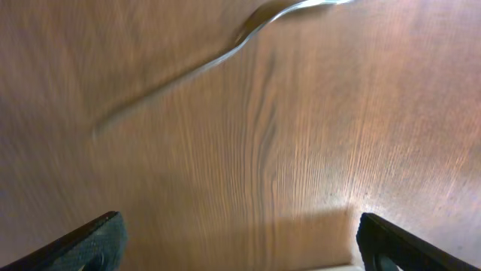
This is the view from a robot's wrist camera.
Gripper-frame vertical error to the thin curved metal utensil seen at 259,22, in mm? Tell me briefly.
You'd move 72 mm up.
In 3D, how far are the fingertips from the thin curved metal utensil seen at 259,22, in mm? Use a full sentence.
The thin curved metal utensil seen at 259,22 is located 127 mm from the end effector's fingertips.
